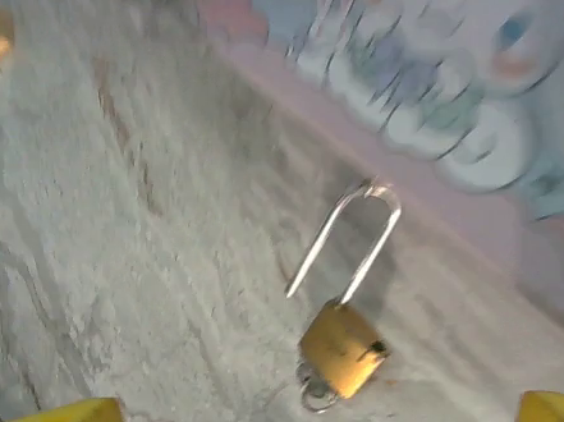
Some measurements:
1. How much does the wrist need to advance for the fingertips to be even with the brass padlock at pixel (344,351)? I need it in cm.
7.7
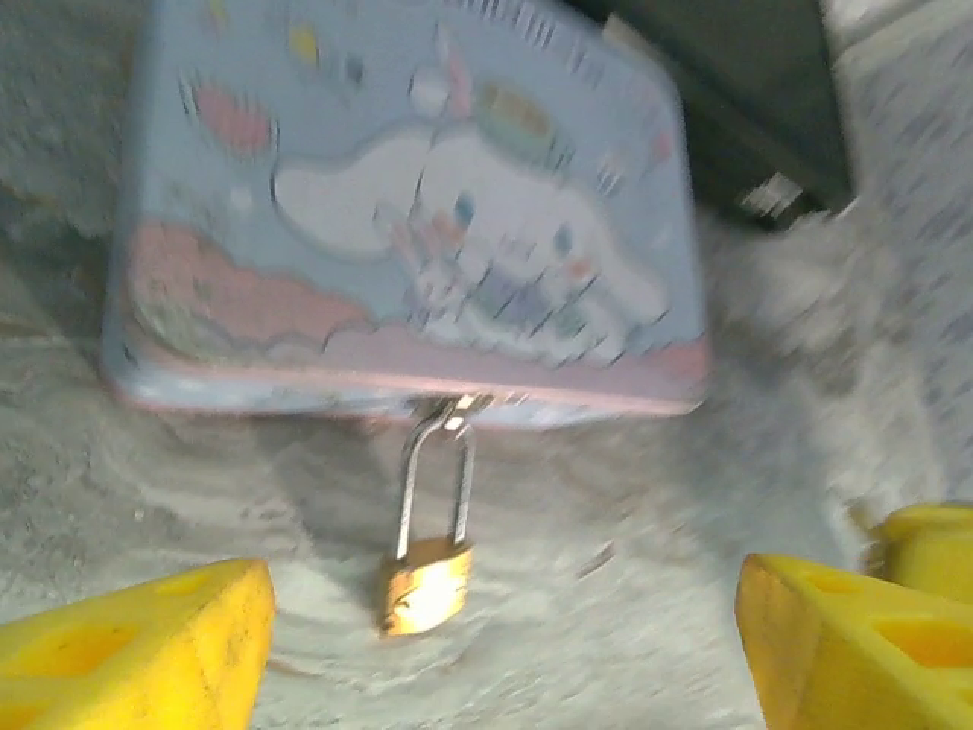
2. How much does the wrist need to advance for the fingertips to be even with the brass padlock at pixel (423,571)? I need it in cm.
6.8
